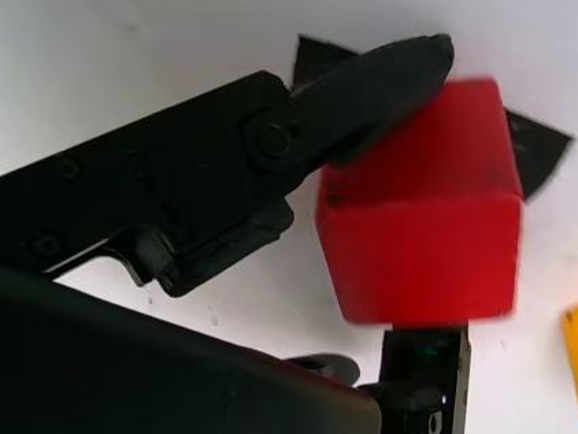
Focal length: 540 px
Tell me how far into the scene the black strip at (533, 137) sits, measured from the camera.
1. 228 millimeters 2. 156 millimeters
2
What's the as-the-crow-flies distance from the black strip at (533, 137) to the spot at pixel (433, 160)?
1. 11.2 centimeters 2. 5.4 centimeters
2
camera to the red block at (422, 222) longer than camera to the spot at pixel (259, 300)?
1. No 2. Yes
1
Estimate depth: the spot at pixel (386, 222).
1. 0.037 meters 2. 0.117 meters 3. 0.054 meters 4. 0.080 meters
2
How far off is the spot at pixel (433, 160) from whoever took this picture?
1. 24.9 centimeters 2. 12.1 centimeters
2
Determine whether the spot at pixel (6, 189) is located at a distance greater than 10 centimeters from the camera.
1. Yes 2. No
2
